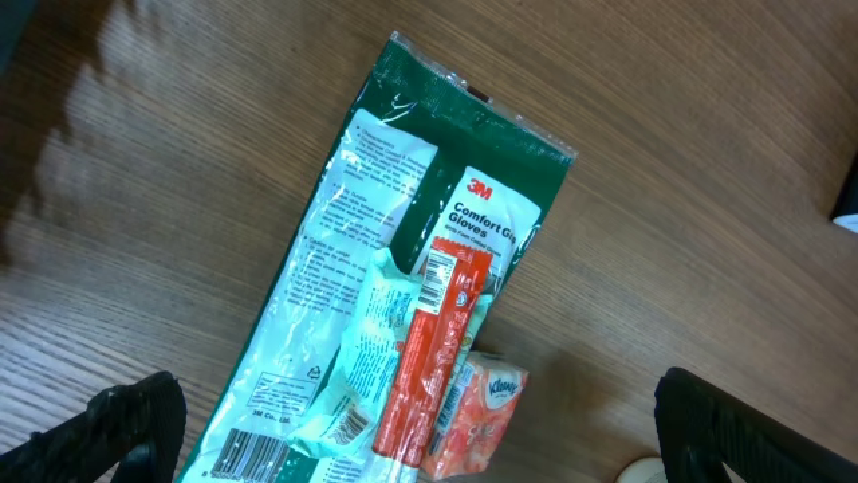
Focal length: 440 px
Operator: Is the red stick pack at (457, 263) found on the right side of the jaws from the camera's view? Write 1 for yes and 0 for no.
Robot: 1
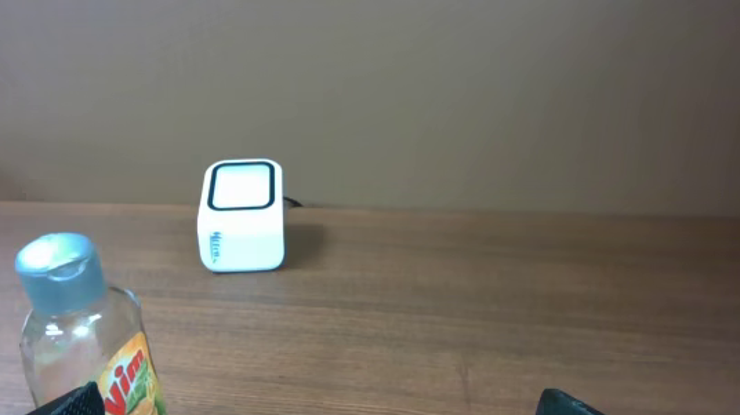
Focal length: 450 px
Operator: Is the bottle found on the right side of the jaws from the camera's view? Write 1 for yes and 0 for no.
Robot: 0
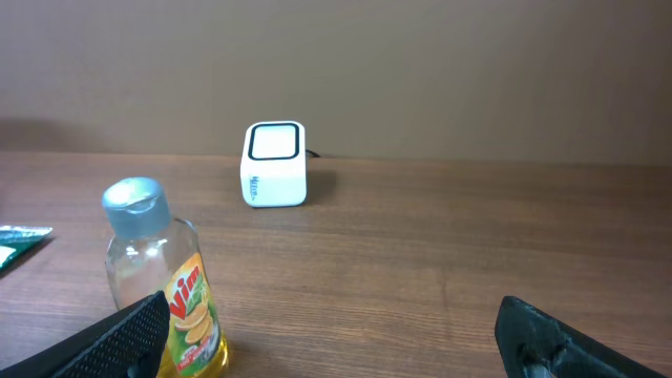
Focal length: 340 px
Operator: Is the bottle found on the right side of the jaws from the camera's view? Write 1 for yes and 0 for no.
Robot: 0
